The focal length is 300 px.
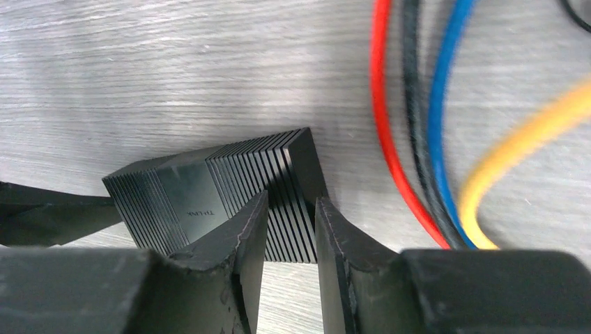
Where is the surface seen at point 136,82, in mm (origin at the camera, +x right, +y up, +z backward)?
(-100, 53, -186)

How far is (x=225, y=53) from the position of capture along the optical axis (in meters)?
0.156

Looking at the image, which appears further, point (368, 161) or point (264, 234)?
point (368, 161)

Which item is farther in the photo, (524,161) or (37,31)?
(37,31)

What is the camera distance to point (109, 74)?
192 millimetres

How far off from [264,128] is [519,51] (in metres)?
0.117

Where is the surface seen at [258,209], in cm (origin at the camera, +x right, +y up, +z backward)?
(-1.5, -1.7, -12.1)

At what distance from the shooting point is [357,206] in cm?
16.4

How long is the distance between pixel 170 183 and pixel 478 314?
0.554 feet

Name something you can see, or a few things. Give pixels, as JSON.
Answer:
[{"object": "yellow cable", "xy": [516, 139]}]

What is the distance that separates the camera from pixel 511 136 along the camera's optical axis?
0.406ft

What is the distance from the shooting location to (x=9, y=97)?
9.47 inches

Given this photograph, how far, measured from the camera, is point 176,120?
0.186 meters

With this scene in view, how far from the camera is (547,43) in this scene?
10.8 cm

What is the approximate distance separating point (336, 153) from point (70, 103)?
7.82 inches

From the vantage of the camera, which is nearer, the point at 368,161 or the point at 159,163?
the point at 368,161

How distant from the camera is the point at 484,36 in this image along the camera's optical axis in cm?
11.4

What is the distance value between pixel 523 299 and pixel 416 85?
0.113 meters
